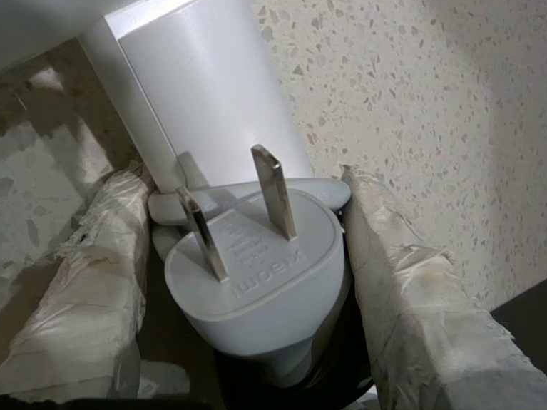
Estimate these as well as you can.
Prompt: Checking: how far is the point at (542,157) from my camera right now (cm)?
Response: 30.9 cm

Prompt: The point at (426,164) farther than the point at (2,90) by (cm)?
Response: 12.0 cm

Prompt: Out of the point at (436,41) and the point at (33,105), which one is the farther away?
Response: the point at (436,41)

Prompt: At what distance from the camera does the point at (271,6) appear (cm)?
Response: 15.8 cm

